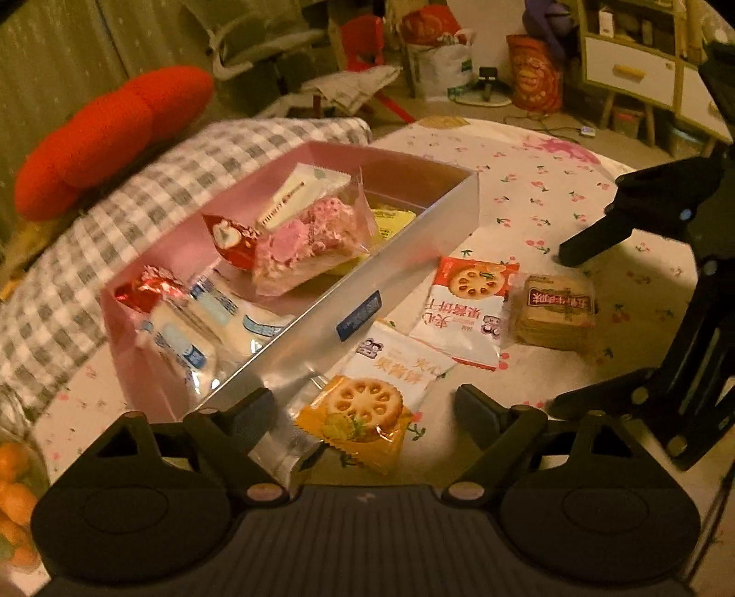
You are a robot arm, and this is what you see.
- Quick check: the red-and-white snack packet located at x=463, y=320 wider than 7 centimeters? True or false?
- false
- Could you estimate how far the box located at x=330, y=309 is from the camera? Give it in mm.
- 166 millimeters
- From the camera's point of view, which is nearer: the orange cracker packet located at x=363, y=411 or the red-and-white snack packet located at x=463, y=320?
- the orange cracker packet
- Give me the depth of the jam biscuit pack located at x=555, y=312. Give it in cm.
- 15.4 centimeters
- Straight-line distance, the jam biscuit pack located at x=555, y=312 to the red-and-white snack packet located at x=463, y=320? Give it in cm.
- 5.0 centimeters
